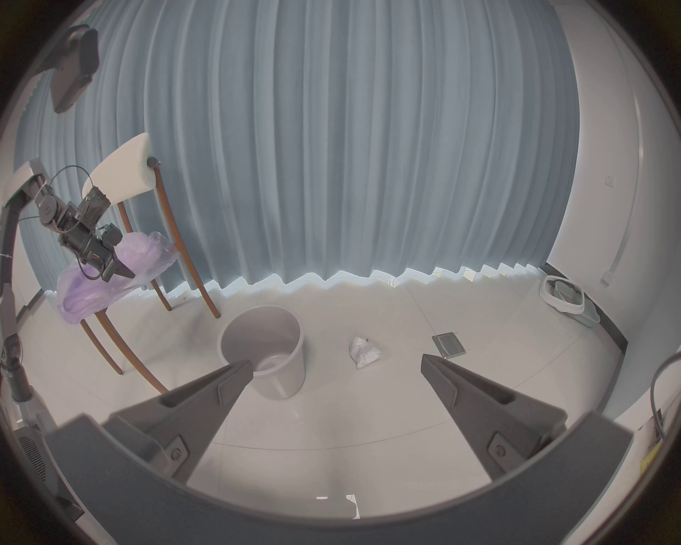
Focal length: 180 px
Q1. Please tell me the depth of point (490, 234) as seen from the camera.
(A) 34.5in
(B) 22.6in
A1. A

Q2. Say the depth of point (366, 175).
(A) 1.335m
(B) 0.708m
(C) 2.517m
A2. B

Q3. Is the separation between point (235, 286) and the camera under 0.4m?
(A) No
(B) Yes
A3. A

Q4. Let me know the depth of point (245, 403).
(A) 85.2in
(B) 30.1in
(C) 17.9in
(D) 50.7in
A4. C

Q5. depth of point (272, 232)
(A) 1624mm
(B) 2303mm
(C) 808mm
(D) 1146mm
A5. C

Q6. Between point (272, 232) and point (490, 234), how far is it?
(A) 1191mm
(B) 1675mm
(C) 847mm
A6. A

